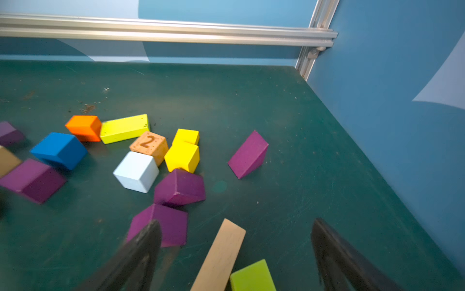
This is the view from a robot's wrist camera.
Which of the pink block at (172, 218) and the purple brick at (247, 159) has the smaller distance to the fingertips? the pink block
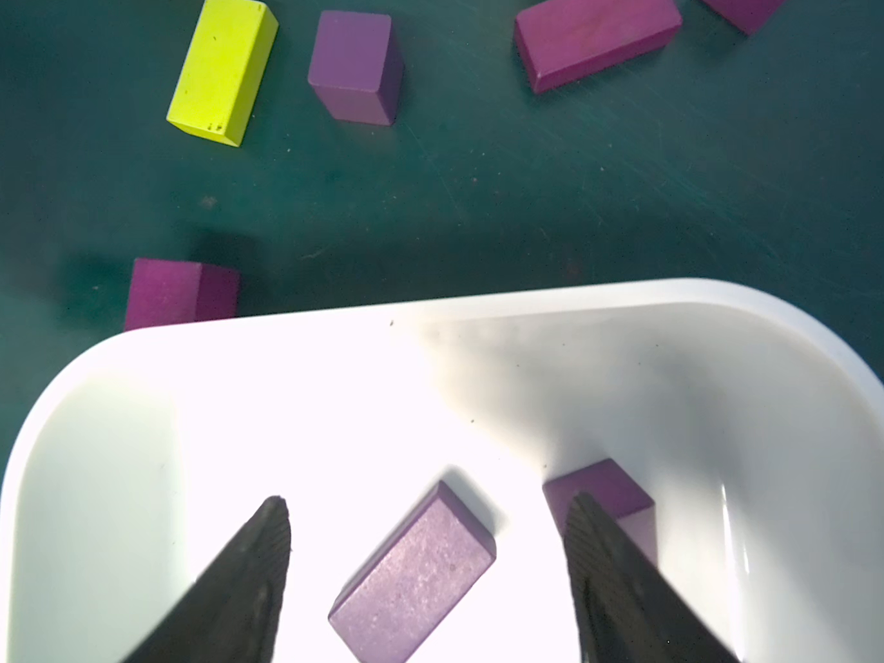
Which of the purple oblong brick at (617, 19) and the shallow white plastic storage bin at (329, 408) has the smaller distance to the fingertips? the shallow white plastic storage bin
